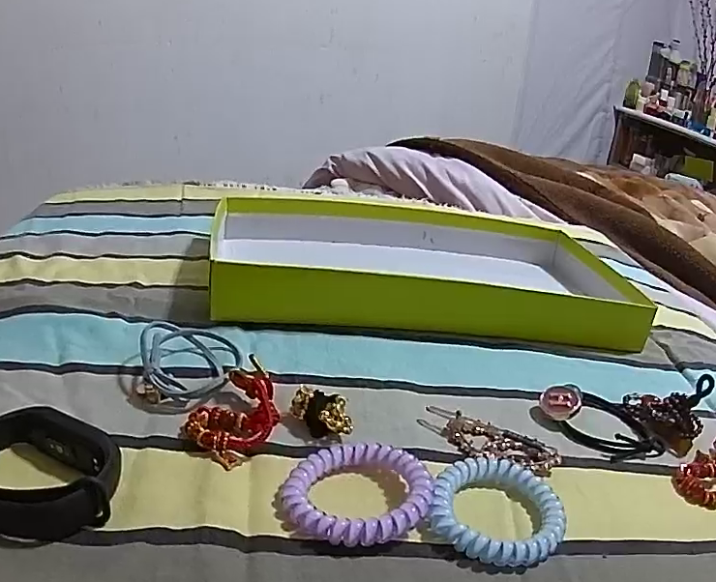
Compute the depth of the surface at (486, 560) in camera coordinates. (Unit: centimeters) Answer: Approx. 17.8cm.
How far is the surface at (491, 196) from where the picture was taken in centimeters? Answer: Approx. 77.1cm.
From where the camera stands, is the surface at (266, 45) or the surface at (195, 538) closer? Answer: The surface at (195, 538).
